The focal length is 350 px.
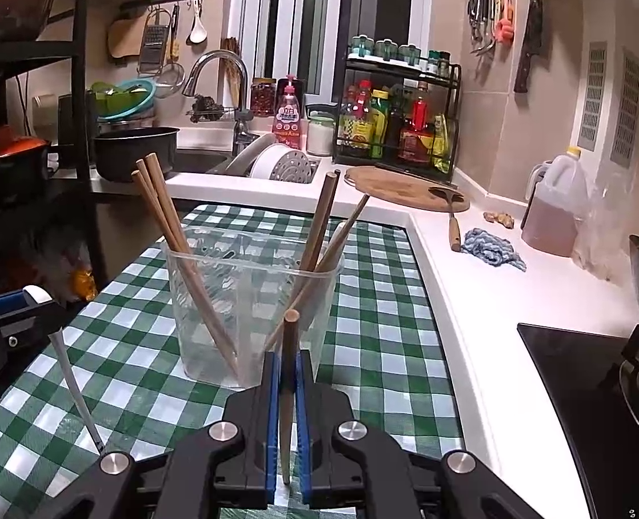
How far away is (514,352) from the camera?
360mm

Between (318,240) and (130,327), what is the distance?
0.29 metres

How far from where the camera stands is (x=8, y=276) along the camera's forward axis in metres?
0.59

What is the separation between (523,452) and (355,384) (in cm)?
19.7

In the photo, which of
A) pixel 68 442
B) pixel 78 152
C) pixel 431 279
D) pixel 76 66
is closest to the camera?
pixel 68 442

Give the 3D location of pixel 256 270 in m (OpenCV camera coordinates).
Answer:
(-0.049, 0.008, 0.274)

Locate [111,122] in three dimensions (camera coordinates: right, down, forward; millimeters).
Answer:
(-742, -517, 1046)

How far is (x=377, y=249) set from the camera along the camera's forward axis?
69.0 centimetres

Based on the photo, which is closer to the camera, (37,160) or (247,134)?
(37,160)

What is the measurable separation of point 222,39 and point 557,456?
4.855 ft

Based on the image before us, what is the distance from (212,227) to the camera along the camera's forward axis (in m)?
0.70

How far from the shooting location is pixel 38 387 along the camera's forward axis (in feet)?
0.89

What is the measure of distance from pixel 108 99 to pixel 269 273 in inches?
44.78

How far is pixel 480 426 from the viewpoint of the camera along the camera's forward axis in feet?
0.87

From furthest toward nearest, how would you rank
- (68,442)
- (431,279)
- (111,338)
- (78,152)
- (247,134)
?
(247,134), (78,152), (431,279), (111,338), (68,442)

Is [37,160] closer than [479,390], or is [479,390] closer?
[479,390]

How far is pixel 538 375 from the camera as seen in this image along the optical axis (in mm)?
327

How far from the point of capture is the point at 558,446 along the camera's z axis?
0.24 meters

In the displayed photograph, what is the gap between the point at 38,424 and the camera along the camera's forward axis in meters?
0.23

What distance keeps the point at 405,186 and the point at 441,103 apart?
1.613 ft

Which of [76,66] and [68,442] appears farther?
[76,66]

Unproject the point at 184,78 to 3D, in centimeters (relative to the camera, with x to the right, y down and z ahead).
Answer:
(-51.1, -72.4, 117.6)

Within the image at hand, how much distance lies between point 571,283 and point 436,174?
24.52 inches
